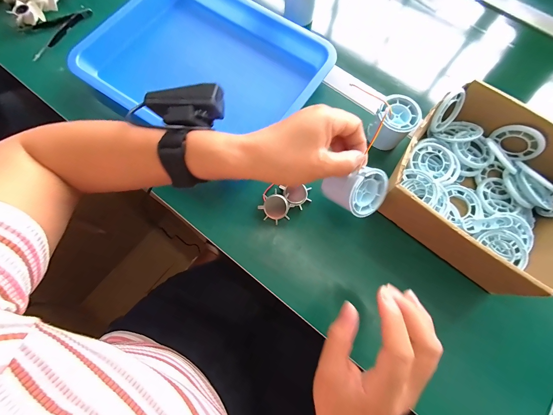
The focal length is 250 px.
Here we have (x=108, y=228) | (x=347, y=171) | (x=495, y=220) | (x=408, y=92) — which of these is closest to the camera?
(x=347, y=171)

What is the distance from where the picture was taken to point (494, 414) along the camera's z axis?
306mm

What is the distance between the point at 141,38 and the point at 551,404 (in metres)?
0.748

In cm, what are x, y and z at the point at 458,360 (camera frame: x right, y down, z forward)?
(27.2, 22.9, 37.2)

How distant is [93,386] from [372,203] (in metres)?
0.294

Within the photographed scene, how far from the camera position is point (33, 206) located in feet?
0.747

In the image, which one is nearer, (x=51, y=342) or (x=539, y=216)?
(x=51, y=342)

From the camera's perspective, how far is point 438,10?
1.771 ft

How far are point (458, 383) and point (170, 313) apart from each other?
1.475ft

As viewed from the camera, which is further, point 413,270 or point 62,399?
point 413,270

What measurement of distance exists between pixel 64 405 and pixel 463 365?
467mm

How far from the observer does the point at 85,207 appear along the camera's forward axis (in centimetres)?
71.1

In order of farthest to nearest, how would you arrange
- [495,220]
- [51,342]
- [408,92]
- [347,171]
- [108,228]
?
1. [108,228]
2. [408,92]
3. [495,220]
4. [347,171]
5. [51,342]

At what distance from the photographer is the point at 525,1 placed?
48.6 cm

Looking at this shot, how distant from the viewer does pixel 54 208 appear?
0.796ft

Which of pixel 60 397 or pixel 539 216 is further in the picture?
pixel 539 216

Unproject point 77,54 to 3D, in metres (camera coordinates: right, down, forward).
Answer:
(-0.289, -0.223, 0.362)

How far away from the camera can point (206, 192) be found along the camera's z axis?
35.7 cm

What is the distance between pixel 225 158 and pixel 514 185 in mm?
375

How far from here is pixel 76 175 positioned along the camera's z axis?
24.5cm

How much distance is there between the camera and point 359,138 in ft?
0.817

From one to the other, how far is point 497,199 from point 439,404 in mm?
306

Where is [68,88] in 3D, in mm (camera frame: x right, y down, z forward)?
(-334, -191, 399)
